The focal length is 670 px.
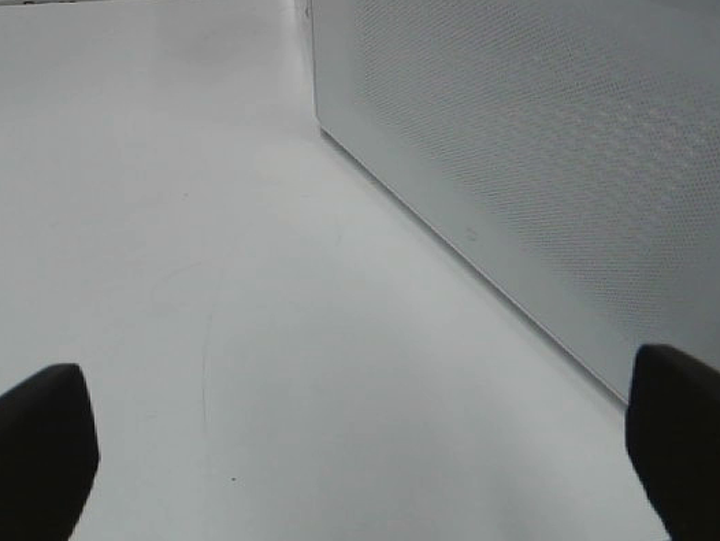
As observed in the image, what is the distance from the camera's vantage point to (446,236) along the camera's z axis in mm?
458

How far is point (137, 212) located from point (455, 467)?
283 mm

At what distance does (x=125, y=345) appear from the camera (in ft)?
1.37

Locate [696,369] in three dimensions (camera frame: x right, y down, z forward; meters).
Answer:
(0.053, 0.015, 0.108)

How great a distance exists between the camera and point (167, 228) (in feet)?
1.57

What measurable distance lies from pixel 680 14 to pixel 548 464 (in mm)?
238

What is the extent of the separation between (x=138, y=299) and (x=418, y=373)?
18.6cm

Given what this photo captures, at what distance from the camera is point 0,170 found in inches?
20.19

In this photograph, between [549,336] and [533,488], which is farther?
[549,336]

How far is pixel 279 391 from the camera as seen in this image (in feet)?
1.31

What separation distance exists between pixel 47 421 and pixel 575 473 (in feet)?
1.07

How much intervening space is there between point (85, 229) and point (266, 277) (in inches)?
5.36

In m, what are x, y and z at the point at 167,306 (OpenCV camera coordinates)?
(-0.124, 0.023, 0.437)

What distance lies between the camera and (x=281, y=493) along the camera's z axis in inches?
14.30

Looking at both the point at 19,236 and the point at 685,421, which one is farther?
the point at 19,236

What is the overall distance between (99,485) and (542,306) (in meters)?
0.27

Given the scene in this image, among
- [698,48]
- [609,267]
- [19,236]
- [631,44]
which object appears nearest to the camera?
[698,48]

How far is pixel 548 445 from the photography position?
381mm

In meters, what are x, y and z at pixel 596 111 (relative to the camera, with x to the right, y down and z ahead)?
(0.105, -0.071, 0.299)

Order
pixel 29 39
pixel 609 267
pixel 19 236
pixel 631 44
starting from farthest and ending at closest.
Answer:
1. pixel 29 39
2. pixel 19 236
3. pixel 609 267
4. pixel 631 44

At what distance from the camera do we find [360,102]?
0.47m

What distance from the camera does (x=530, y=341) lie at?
1.385 ft

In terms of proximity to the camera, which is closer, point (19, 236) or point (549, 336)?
point (549, 336)
